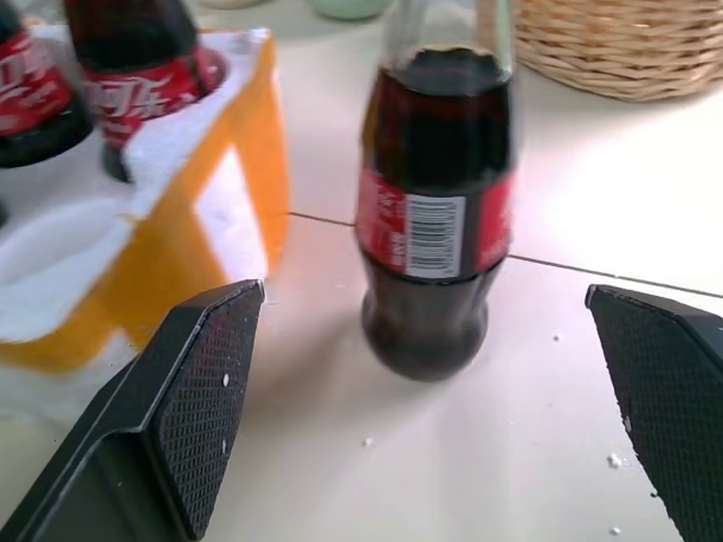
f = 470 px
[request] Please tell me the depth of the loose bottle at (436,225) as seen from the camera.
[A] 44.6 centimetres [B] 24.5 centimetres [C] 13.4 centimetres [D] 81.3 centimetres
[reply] C
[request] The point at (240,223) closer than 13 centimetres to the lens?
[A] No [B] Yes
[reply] A
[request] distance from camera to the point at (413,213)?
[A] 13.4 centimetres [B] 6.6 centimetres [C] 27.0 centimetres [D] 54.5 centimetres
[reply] A
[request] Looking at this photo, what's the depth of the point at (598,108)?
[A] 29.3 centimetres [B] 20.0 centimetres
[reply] A
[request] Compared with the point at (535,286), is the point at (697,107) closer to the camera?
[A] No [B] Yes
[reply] A
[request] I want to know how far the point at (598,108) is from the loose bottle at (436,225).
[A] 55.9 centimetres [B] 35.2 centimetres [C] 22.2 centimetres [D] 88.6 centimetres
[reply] C
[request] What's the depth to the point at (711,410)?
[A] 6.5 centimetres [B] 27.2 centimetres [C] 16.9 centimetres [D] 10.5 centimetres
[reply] A
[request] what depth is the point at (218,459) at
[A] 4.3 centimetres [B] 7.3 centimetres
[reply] B
